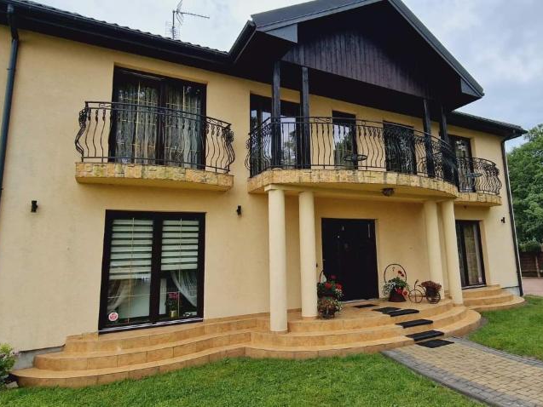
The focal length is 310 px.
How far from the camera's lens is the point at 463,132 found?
406 inches

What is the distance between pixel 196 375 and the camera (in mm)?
4938

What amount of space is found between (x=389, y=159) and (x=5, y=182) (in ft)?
27.1

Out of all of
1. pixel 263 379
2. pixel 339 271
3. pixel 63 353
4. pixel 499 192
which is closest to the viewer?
pixel 263 379

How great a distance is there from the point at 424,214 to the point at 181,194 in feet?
20.5

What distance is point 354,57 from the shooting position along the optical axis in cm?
757

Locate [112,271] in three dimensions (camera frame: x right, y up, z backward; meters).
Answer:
(-2.91, -1.28, -6.42)

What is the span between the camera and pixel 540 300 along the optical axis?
9.20 m

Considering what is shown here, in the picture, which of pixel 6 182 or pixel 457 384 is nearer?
pixel 457 384

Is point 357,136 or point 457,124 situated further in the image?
point 457,124

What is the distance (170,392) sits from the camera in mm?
4386

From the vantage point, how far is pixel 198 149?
709 centimetres

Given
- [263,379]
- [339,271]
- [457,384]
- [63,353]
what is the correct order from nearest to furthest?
1. [457,384]
2. [263,379]
3. [63,353]
4. [339,271]

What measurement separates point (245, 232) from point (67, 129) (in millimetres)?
3782

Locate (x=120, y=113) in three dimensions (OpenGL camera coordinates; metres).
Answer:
(-2.96, 1.83, -6.86)

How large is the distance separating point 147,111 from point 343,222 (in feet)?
17.4

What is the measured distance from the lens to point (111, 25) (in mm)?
6381

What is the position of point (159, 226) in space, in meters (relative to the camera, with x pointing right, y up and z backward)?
(-2.16, -0.47, -6.70)

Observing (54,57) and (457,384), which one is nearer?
(457,384)

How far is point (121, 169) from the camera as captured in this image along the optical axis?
5.86 meters

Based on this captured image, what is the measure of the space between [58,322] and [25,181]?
2468mm

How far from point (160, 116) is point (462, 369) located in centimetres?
723

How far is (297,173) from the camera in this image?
6.19m
